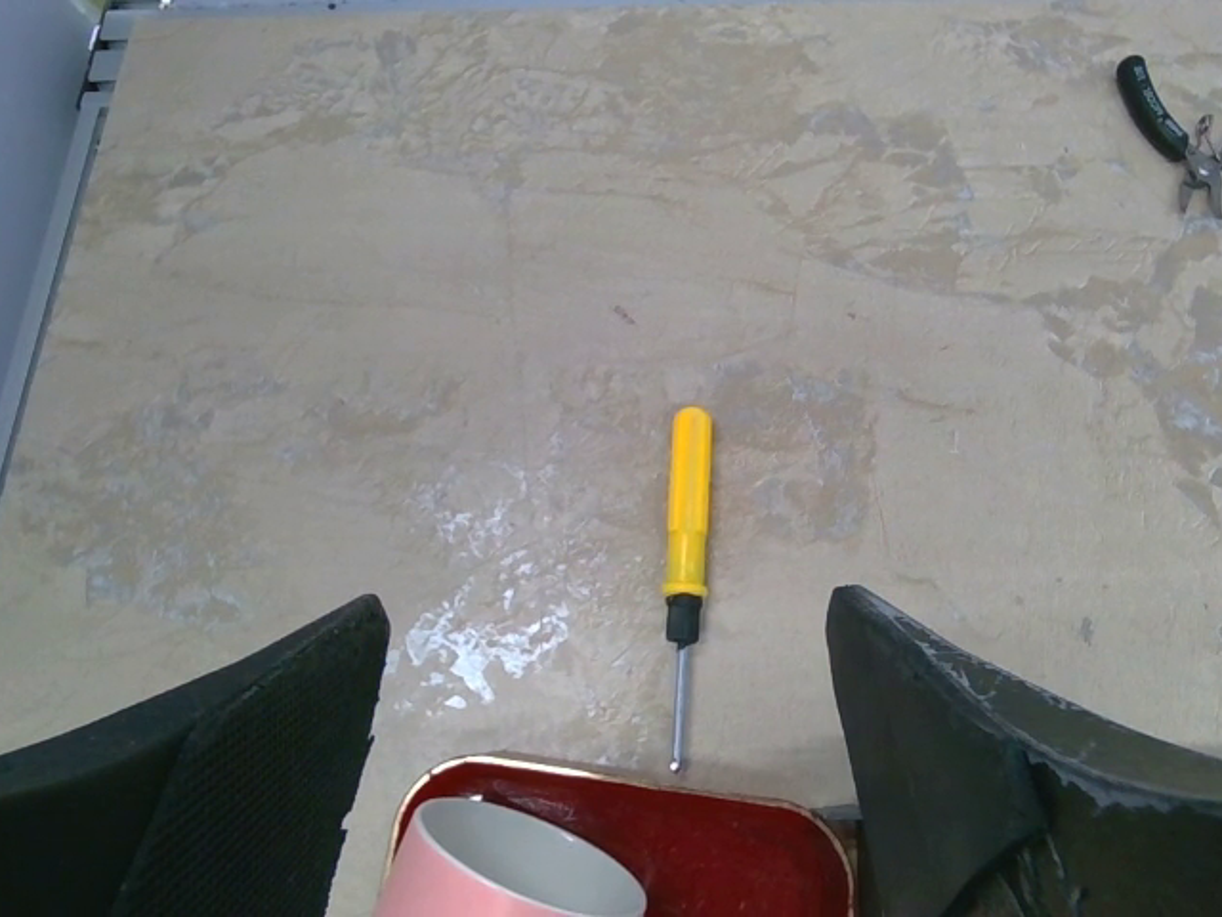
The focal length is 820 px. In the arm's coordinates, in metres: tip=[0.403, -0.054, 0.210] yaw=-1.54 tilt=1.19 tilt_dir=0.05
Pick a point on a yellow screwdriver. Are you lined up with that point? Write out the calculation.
Yellow screwdriver: at (692, 425)
Where the gripper would land if it went straight down: (660, 699)
Offset right in the picture ≈ 0.014 m
Offset up in the picture ≈ 0.111 m
Picture right, in the arm's axes = (cos(yaw), sin(yaw)) = (cos(-1.54), sin(-1.54)) = (0.031, -1.000)
Picture up, in the arm's axes = (-sin(yaw), cos(yaw)) = (1.000, 0.031)
Move = offset right · picture right + offset up · picture up = 0.014 · (0.031, -1.000) + 0.111 · (1.000, 0.031) = (0.111, -0.011) m
Target = tip + move = (0.403, -0.054) + (0.111, -0.011) = (0.514, -0.065) m
Length of the move = √(0.111² + (-0.011)²) = 0.112 m
Lined up (within 0.02 m)? 0.112 ≥ 0.02, so no
